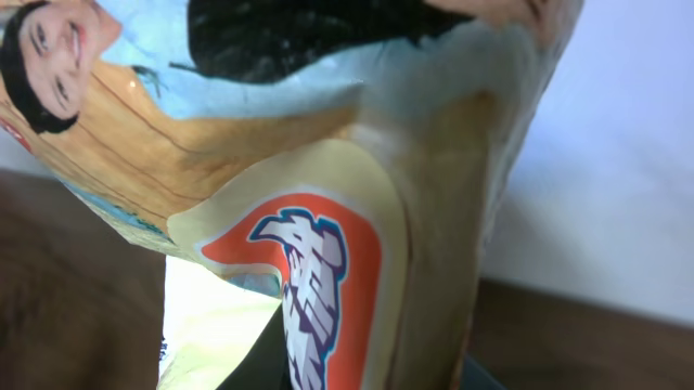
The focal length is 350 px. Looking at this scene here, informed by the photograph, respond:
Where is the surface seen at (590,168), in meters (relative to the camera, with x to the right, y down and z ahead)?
(0.181, -0.018, 0.256)

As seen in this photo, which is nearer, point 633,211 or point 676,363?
point 633,211

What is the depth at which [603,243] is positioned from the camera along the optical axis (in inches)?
11.69

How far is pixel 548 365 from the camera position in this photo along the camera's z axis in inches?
11.99

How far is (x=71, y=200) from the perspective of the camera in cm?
54.2

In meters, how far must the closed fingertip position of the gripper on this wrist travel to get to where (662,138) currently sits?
0.254

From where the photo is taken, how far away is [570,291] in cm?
35.0

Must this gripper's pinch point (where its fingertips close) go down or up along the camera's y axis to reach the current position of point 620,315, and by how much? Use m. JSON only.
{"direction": "down", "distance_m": 0.081}

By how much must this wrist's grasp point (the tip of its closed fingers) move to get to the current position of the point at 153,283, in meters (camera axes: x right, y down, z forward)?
(-0.224, 0.071, 0.317)

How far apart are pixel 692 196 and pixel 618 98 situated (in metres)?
0.099

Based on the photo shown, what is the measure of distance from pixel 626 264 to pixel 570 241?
51 millimetres

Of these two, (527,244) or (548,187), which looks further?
(527,244)

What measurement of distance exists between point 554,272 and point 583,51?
0.218m

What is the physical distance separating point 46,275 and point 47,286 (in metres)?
0.019

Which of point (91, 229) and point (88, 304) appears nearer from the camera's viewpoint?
point (88, 304)

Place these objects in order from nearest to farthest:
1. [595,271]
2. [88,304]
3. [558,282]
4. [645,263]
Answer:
[645,263]
[595,271]
[558,282]
[88,304]

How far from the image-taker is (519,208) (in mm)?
302

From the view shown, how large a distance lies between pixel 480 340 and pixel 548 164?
6.84 inches

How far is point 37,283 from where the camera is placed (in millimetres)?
431

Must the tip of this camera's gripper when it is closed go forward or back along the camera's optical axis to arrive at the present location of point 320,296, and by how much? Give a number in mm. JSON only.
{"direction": "back", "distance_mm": 37}

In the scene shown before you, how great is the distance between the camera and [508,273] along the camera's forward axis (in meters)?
0.366

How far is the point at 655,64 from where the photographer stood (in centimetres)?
20.1

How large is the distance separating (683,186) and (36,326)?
61.5 cm

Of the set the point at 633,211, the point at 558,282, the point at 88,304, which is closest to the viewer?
the point at 633,211

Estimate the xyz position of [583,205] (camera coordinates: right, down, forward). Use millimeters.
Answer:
(191, 10, 278)

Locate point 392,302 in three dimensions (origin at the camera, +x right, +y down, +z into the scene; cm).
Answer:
(0.7, 1.7, 5.3)

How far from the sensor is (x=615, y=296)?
0.333 meters
